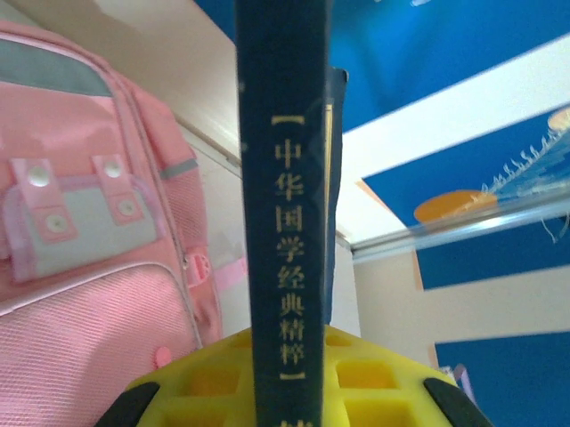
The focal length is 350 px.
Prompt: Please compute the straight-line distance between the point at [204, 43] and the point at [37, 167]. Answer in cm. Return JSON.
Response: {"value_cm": 23.4}

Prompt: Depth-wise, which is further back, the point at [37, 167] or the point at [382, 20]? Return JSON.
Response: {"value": "point at [382, 20]"}

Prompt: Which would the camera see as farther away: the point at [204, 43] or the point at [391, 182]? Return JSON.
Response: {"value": "point at [391, 182]"}

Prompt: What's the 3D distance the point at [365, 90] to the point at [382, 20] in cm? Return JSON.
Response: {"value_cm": 9.4}

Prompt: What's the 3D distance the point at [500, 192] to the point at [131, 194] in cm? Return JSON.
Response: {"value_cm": 67.4}

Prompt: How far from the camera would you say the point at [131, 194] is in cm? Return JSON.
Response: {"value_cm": 29.1}

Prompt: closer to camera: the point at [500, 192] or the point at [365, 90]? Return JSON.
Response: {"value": "point at [365, 90]"}

